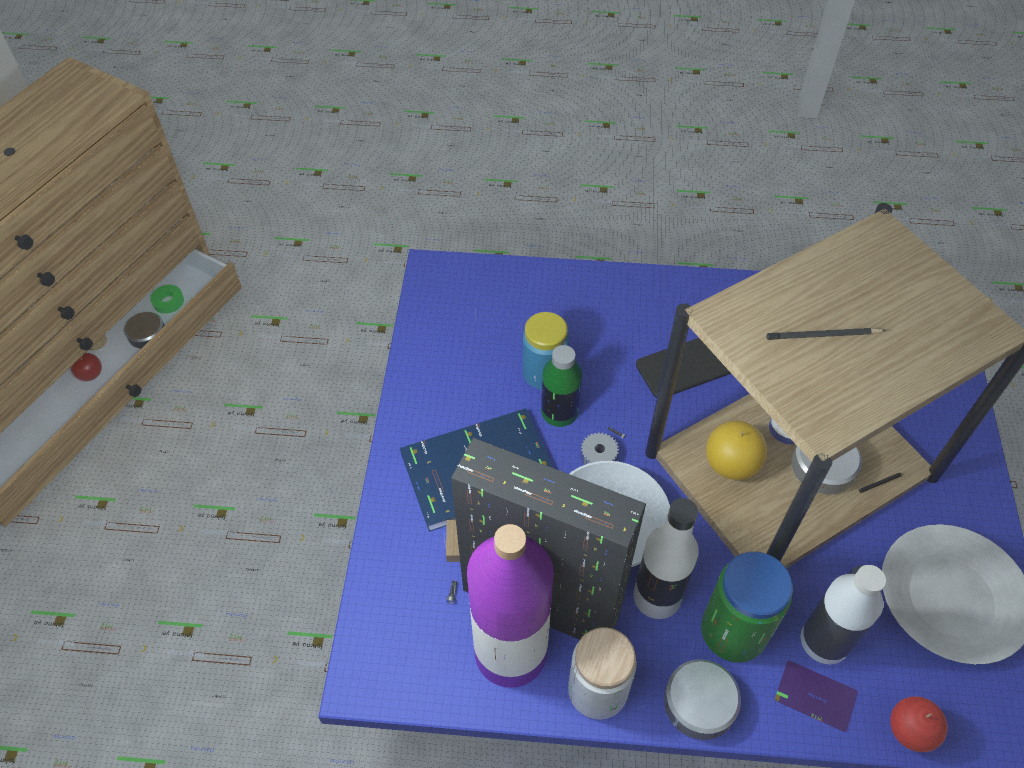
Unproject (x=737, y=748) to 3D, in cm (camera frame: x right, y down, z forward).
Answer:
(25.8, 41.7, 111.7)

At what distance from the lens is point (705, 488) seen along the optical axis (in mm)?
1290

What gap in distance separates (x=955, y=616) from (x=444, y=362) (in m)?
0.755

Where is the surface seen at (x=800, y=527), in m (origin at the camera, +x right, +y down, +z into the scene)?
(0.372, 0.185, 1.257)

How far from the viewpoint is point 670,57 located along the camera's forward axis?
2.799 metres

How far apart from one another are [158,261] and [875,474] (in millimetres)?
1558

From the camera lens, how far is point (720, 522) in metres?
1.262

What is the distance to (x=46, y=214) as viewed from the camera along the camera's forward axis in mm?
1807

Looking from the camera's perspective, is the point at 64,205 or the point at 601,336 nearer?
the point at 601,336

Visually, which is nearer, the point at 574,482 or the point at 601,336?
the point at 574,482

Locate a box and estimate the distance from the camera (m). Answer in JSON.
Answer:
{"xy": [559, 523], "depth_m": 0.966}

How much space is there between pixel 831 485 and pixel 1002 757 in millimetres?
361

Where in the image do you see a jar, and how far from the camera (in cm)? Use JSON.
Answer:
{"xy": [601, 673], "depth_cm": 104.4}

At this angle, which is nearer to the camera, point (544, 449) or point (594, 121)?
point (544, 449)

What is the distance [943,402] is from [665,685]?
1.938 feet

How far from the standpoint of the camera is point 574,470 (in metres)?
1.276

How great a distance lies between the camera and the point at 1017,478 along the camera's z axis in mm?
2012

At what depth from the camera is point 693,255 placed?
7.759 ft

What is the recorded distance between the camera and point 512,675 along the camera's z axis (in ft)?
3.674
